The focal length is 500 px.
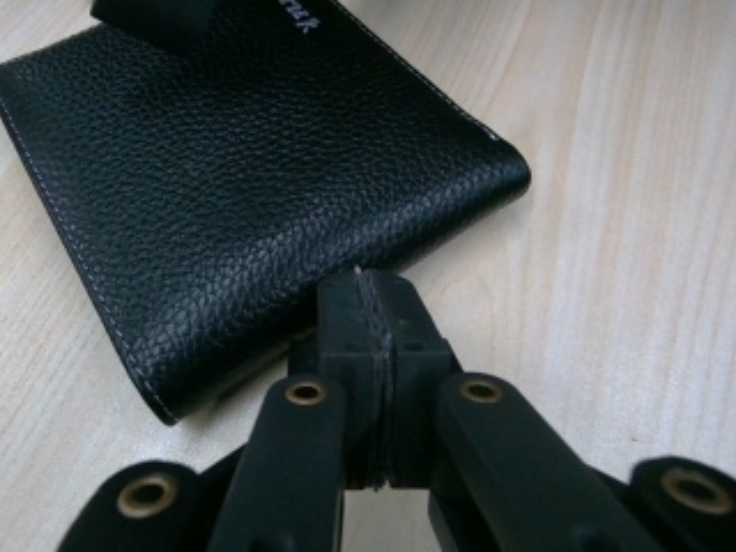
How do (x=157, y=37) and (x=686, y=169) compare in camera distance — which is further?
(x=686, y=169)

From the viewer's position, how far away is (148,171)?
11.4cm

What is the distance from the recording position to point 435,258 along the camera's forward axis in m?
0.123

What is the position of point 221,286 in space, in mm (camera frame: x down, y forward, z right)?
(2, 103, -31)

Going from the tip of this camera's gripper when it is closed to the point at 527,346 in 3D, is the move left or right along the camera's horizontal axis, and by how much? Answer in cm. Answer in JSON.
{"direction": "right", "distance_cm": 3.7}

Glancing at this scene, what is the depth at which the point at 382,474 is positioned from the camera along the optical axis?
7.7 centimetres

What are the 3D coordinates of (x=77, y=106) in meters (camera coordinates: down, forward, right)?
(-0.044, 0.123, -0.075)

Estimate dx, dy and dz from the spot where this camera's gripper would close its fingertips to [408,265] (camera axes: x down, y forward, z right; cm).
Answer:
(-1.0, 0.2, 1.0)

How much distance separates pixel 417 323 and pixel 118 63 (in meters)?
0.111

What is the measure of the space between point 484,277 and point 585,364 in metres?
0.029

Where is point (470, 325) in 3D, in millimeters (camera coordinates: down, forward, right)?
(11, 117, 23)

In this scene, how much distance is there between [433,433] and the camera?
2.92 inches

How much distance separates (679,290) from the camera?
12.1 cm

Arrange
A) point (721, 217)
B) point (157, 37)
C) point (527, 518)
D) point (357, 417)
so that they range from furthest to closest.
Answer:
point (721, 217) → point (157, 37) → point (357, 417) → point (527, 518)

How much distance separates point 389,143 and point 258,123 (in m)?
0.032

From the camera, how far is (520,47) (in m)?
0.150

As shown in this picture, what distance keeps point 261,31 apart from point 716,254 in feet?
0.417

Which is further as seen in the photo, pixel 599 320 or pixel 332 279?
pixel 599 320

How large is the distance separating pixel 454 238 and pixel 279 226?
0.144 feet

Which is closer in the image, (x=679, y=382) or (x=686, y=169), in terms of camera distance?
(x=679, y=382)

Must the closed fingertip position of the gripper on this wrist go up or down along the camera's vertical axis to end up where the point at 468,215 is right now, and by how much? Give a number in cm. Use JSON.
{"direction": "up", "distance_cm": 2.1}

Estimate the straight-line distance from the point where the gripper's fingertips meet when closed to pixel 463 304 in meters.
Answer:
0.024

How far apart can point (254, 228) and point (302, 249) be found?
0.045ft

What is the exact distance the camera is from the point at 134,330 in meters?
0.098

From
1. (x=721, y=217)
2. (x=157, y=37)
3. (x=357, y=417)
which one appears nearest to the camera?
(x=357, y=417)

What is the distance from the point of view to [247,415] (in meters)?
0.106

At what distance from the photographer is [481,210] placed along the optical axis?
4.66 inches
